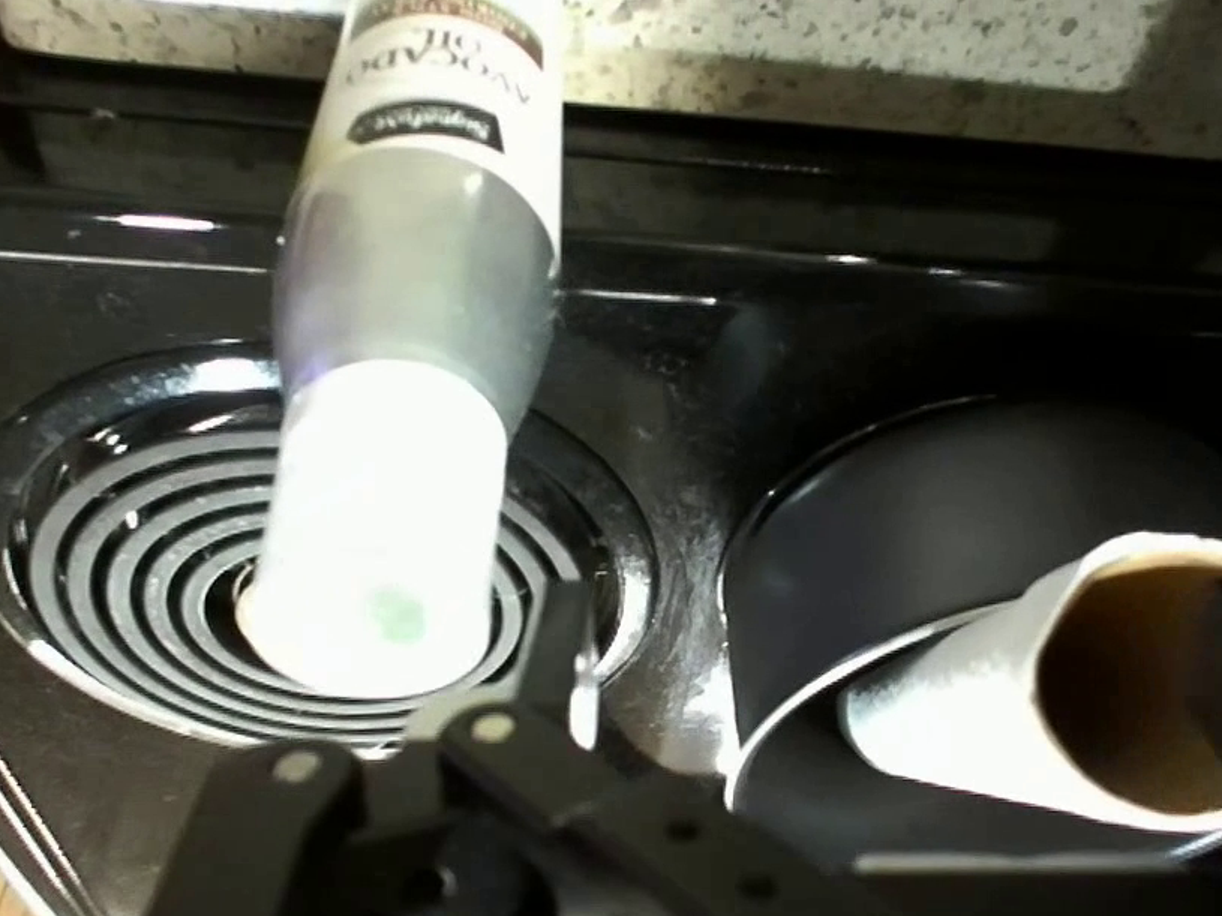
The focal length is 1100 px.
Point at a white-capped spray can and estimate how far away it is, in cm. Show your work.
Position in the image: (417, 276)
Edge pixels: (273, 317), (548, 347)
Apparent size = √((548 - 273)² + (347 - 317)²) = 277 px
True size ≈ 4.8 cm
Depth = focal length · true size / apparent size = 1100 · 4.8 / 277 = 19.1 cm
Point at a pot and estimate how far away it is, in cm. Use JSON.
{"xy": [928, 501], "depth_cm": 32.3}
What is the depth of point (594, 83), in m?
0.321
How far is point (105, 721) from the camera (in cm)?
45.6
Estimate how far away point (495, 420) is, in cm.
18.2
